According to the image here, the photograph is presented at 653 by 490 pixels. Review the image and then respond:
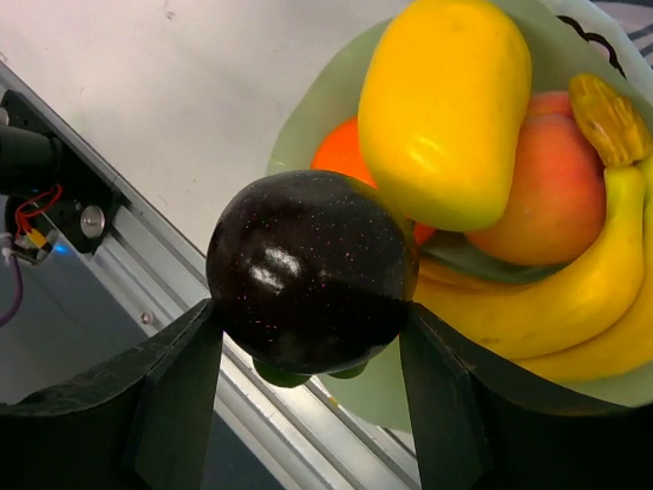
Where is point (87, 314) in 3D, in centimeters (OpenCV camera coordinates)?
(-21.6, 6.3, 41.2)

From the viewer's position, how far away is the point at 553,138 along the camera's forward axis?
18.7 cm

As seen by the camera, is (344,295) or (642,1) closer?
(344,295)

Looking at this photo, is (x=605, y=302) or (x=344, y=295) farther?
(x=605, y=302)

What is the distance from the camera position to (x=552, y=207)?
0.598 ft

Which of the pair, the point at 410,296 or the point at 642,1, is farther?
the point at 642,1

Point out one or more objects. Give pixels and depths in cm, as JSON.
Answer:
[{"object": "green bowl", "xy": [327, 93], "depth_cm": 26.0}, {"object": "dark round fruit", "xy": [309, 265], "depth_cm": 12.0}]

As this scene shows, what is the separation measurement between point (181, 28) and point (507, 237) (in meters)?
0.312

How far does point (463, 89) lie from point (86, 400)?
14.7 cm

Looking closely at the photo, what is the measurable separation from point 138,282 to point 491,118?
0.319m

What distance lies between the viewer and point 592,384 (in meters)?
0.198

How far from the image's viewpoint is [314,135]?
26.3cm

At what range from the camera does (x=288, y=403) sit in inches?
12.85

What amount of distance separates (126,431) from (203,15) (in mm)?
364

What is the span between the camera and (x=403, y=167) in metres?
0.166

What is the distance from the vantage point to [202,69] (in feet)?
1.181

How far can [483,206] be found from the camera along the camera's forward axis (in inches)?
6.31

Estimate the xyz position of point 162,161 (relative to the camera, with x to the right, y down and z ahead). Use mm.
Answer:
(-134, -69, 376)
